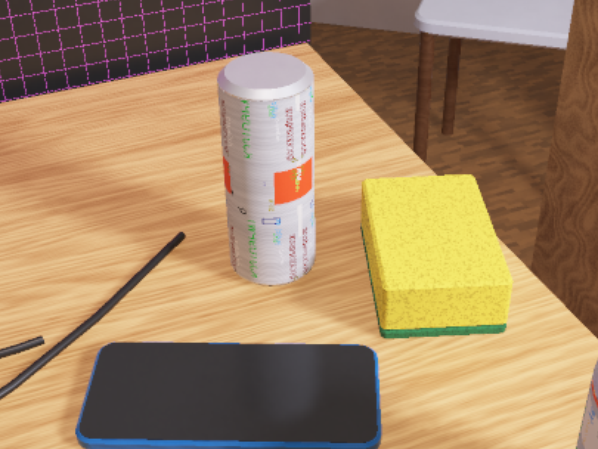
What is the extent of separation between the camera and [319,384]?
20.15 inches

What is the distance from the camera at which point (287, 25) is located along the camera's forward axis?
87.3 cm

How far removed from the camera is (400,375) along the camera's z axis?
528 millimetres

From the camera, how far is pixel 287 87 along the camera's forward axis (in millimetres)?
516

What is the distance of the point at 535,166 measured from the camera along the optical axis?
2.228 m

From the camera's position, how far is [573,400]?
51.1 centimetres

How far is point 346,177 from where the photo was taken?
0.689 m
